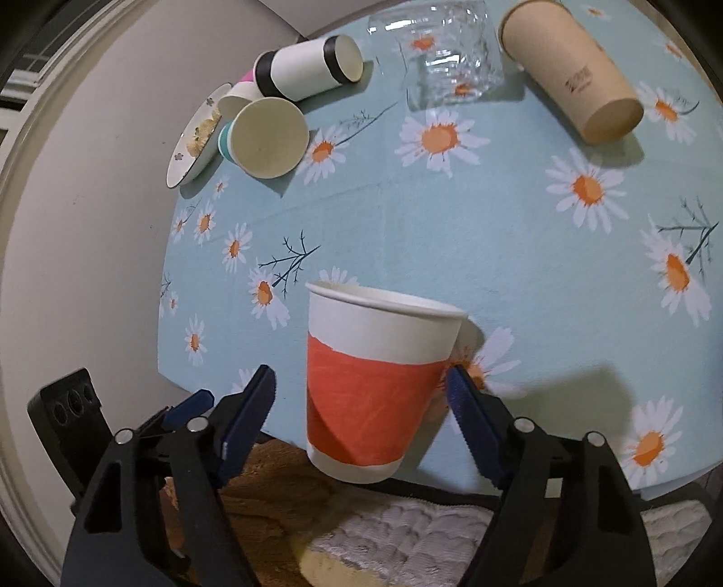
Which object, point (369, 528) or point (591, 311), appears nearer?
point (591, 311)

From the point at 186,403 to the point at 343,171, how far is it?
23.5 cm

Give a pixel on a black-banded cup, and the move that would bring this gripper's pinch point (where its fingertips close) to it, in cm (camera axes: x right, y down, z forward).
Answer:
(312, 67), offset (-4.2, -24.4, 5.1)

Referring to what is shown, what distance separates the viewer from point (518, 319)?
127 mm

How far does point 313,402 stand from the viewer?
0.124 metres

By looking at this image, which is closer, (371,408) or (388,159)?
(371,408)

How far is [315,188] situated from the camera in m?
0.215

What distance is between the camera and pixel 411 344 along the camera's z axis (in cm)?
10.4

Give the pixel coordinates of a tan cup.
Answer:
[574, 85]

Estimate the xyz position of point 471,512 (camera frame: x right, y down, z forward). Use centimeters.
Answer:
(18.2, 34.2, 32.2)

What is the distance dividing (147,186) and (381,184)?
0.720m

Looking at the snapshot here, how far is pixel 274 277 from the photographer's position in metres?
0.227

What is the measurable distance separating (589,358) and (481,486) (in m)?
0.093

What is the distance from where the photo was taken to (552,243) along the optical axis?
120mm

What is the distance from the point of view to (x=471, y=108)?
148 mm

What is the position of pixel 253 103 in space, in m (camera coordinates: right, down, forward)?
(-0.085, -0.161, 0.173)

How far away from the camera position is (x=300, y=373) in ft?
0.658

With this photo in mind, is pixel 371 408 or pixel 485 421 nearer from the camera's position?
pixel 485 421

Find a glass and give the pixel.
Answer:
(442,50)

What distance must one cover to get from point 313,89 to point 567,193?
23.5cm
